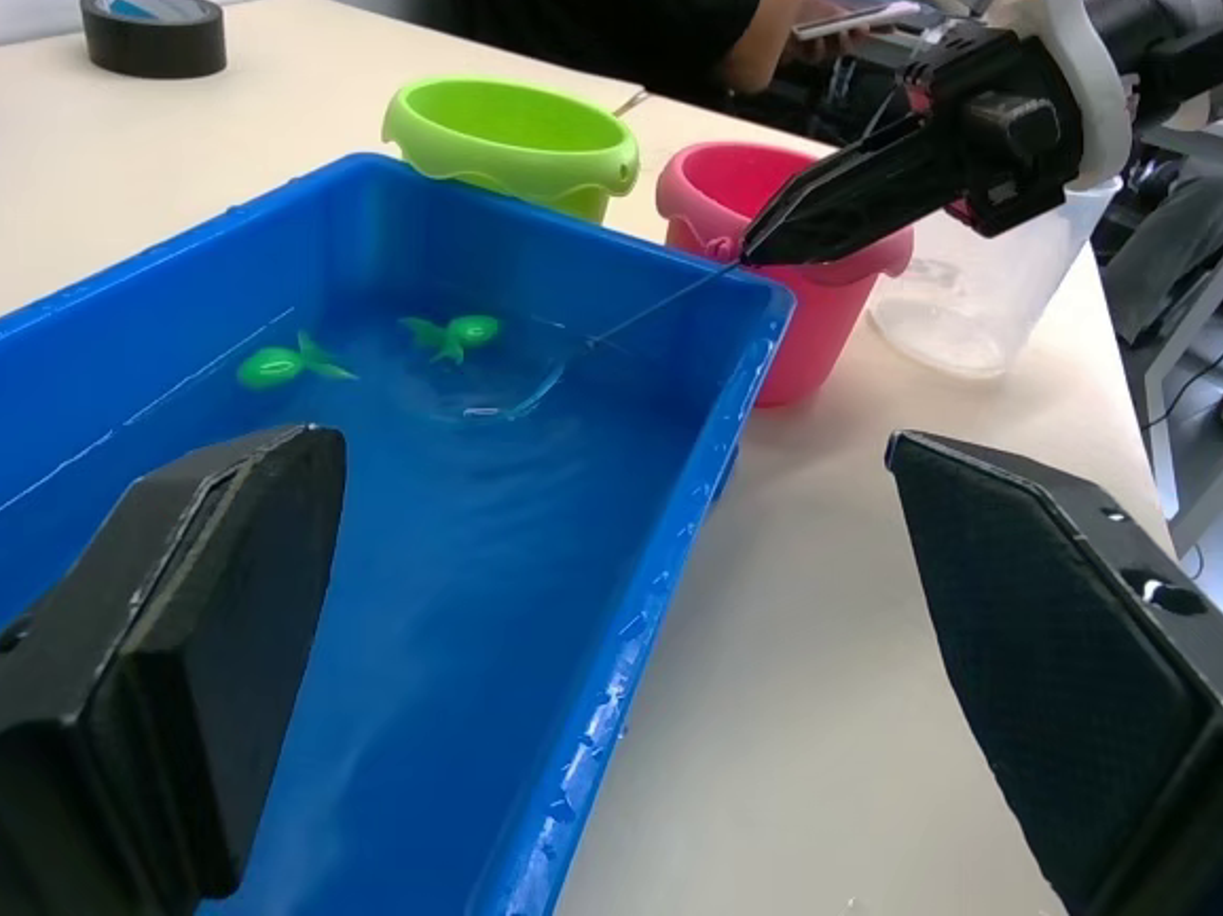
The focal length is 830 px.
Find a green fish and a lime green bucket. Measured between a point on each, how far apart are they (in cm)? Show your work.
Green fish: at (468, 333), depth: about 35.1 cm
Lime green bucket: at (536, 163), depth: about 33.7 cm
Difference across the image: about 7.4 cm
Depth difference = 35.1 - 33.7 = 1.4 cm
Total distance = sqrt(difference across the image^2 + depth difference^2) = sqrt(7.4^2 + 1.4^2) = 7.5 cm
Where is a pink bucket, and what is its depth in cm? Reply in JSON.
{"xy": [705, 218], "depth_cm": 33.0}
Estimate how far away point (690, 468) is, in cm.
22.4
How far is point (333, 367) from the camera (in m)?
0.331
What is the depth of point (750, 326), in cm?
30.9
